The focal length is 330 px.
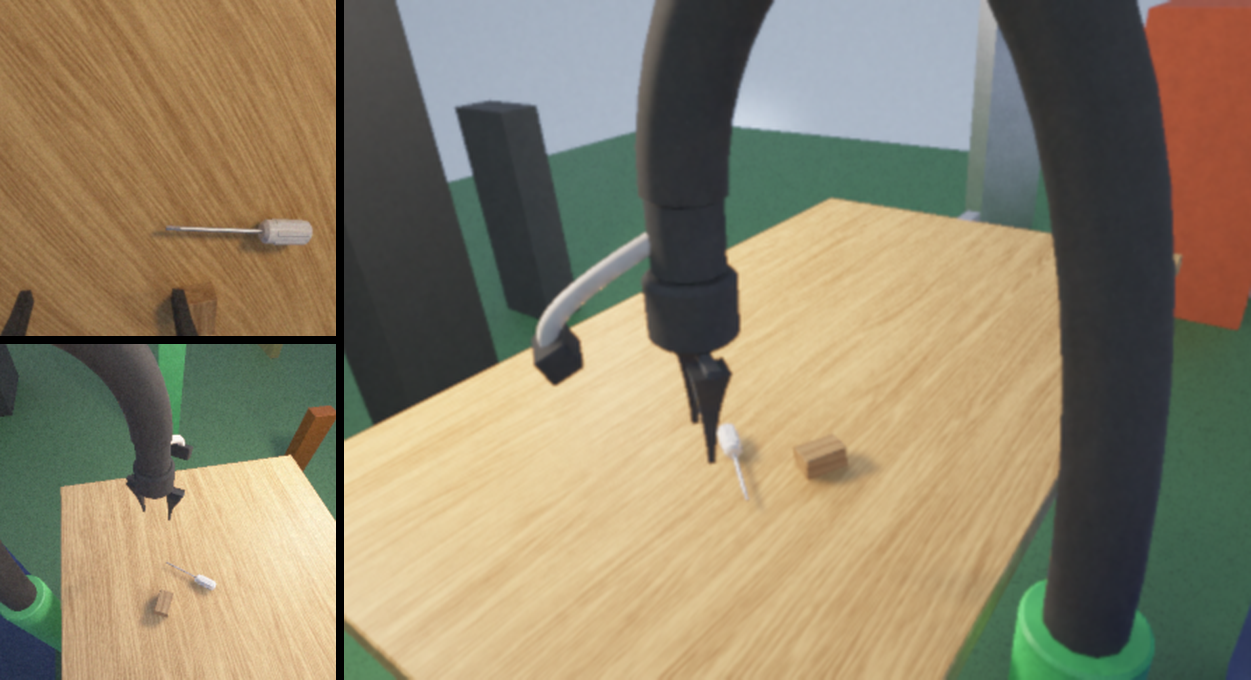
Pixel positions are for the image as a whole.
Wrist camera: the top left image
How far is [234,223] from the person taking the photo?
24.3 centimetres

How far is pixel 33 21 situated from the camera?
170mm

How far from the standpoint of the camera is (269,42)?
0.196 metres

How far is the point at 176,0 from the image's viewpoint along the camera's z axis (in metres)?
0.178

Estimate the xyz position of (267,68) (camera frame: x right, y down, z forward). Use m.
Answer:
(0.065, -0.064, 0.202)

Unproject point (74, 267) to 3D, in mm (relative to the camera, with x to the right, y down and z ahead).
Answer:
(-71, 75, 238)

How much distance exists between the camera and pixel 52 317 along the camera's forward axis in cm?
25.7

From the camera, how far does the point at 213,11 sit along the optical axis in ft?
0.603

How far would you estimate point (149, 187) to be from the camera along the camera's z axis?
0.727ft

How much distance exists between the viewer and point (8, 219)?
0.215 meters

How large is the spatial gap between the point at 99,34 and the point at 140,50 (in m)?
0.026
